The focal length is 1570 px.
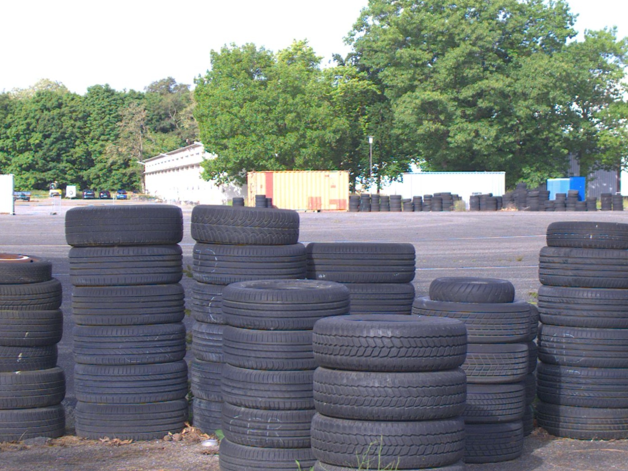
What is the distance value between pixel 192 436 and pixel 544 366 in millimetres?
1999

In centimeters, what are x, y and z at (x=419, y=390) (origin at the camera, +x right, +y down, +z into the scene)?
(44, 64, 660)

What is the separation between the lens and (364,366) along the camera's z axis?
6655mm

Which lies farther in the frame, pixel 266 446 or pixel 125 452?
pixel 125 452

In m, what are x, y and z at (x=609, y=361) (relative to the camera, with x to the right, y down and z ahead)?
(1.64, 0.69, 8.77)

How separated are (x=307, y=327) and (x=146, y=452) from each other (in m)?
1.75

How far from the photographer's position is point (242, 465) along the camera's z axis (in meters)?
7.48

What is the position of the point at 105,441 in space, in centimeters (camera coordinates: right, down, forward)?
(-116, 114, 874)

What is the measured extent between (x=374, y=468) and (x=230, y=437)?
110cm

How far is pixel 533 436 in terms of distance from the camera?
8739 mm

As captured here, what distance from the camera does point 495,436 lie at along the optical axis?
801cm

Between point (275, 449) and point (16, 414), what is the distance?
1898 mm

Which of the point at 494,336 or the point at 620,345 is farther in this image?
the point at 620,345

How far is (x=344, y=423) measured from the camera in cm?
669

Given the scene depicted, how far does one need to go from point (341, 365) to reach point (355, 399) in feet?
0.52

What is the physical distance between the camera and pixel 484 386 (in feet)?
26.3

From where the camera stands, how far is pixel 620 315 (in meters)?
8.79

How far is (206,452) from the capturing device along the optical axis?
28.4 ft

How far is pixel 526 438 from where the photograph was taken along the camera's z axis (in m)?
8.07

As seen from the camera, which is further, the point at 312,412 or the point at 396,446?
the point at 312,412

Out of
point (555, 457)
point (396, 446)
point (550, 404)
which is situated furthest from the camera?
point (550, 404)

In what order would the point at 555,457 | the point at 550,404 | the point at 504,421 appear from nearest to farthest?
1. the point at 504,421
2. the point at 555,457
3. the point at 550,404

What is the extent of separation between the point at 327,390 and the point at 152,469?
1631mm
